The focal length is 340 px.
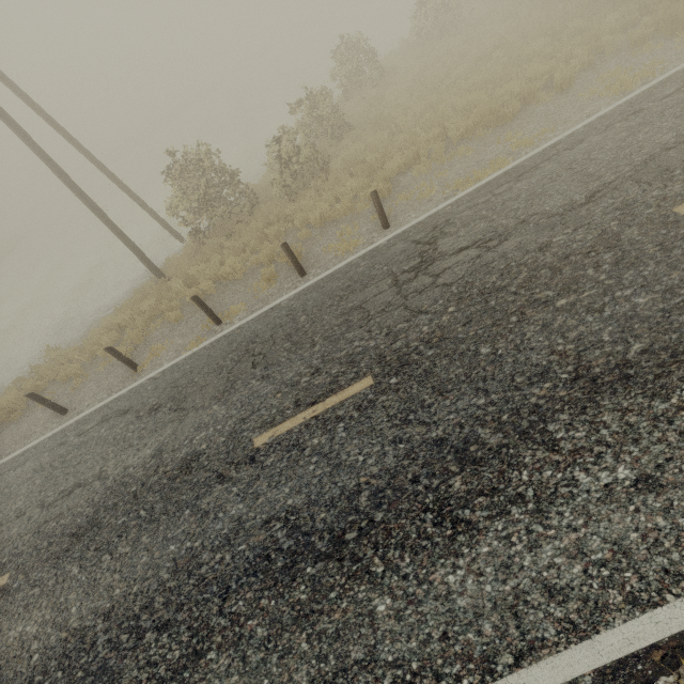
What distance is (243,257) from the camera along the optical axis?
35.8 feet

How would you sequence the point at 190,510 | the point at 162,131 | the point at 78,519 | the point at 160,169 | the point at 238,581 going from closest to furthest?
the point at 238,581
the point at 190,510
the point at 78,519
the point at 160,169
the point at 162,131

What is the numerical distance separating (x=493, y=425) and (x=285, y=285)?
6.23m

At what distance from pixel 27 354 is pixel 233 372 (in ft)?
45.0

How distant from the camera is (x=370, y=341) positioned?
6043 mm

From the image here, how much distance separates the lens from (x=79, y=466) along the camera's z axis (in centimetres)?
732

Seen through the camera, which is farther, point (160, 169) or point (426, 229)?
point (160, 169)

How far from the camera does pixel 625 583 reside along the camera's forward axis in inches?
120

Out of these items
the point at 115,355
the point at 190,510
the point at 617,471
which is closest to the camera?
the point at 617,471

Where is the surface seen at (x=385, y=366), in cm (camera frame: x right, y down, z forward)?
(70, 39, 555)

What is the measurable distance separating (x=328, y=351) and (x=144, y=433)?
4.28 metres

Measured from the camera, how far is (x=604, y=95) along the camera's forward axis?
27.2ft

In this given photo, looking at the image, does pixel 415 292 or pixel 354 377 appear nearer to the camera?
pixel 354 377

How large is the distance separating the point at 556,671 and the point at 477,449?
198cm

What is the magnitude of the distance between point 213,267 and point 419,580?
10399mm

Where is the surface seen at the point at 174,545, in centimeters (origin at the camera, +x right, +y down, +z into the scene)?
(-249, 304, 510)

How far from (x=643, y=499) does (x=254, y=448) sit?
4928 mm

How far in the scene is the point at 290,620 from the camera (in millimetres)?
3914

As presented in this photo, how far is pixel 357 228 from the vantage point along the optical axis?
9.14 metres

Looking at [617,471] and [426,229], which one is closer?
[617,471]

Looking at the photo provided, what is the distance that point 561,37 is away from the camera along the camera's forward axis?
11.1m

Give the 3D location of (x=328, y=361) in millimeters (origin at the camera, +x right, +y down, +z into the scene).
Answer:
(-240, 356, 6156)
